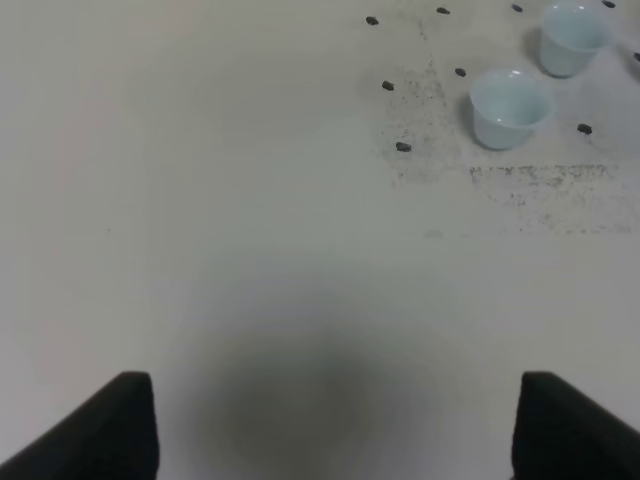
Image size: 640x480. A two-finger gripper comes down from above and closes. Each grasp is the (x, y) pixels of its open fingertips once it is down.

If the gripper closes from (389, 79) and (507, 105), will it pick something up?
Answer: No

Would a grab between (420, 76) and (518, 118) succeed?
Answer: No

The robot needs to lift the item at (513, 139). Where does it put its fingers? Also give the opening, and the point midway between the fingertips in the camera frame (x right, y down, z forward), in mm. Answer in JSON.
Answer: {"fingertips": [[447, 108], [553, 146]], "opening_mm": 78, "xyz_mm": [122, -82, 429]}

